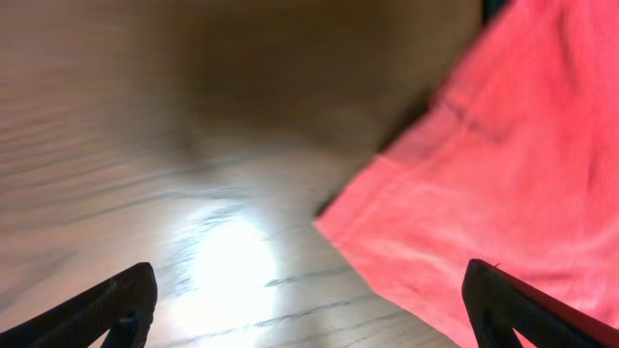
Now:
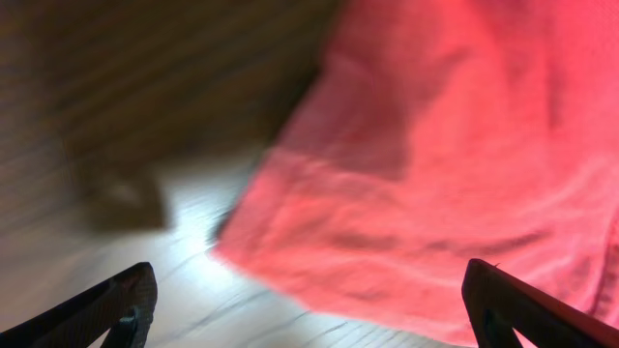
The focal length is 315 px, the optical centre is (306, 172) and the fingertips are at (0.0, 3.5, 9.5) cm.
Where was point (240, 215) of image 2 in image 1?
[342, 199]
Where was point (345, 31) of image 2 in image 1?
[449, 88]
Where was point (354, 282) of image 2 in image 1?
[412, 275]
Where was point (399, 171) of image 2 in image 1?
[467, 194]
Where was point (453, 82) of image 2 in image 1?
[521, 136]
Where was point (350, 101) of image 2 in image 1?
[443, 135]
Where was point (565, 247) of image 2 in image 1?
[592, 292]
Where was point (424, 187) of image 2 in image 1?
[482, 210]
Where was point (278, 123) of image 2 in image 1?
[387, 139]
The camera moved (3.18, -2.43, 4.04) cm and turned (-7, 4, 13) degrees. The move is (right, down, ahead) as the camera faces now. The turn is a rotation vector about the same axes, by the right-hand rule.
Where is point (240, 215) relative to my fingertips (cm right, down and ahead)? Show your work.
In image 1: (342, 199)
Lens distortion: small
Corrected for the turn = (342, 199) rotated by (7, -4, -13) degrees = (321, 154)
Disparity in x = 321 - 240 = 81 px
Pixels from centre = 321 - 306 = 15 px
Depth = (focal length × move right - pixels from centre × move ahead) / disparity = (315 × 3.18 - 15 × 4.04) / 81 = (1001.7 - 60.6) / 81 = 941.1 / 81 = 11.6 cm
Right of the camera = (x - centre x) × depth / focal length = (240 - 306) × 11.6 / 315 = -2.4 cm
Down from the camera = (y - centre y) × depth / focal length = (215 - 172) × 11.6 / 315 = 1.6 cm
From the fingertips = (right, down, depth) - fingertips = (-2.4, 1.6, 11.6) - (0.0, 3.5, 9.5) = (-2.4, -1.9, 2.1) cm
Between the fingers? no
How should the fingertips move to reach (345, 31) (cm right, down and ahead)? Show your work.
In image 1: (449, 88)
Lens distortion: small
Corrected for the turn = (449, 88) rotated by (7, -4, -13) degrees = (402, 20)
Disparity in x = 402 - 345 = 57 px
Pixels from centre = 402 - 306 = 96 px
Depth = (focal length × move right - pixels from centre × move ahead) / disparity = (315 × 3.18 - 96 × 4.04) / 57 = (1001.7 - 387.84) / 57 = 613.86 / 57 = 10.8 cm
Right of the camera = (x - centre x) × depth / focal length = (345 - 306) × 10.8 / 315 = 1.3 cm
Down from the camera = (y - centre y) × depth / focal length = (31 - 172) × 10.8 / 315 = -4.8 cm
From the fingertips = (right, down, depth) - fingertips = (1.3, -4.8, 10.8) - (0.0, 3.5, 9.5) = (1.3, -8.3, 1.3) cm
Between the fingers? no
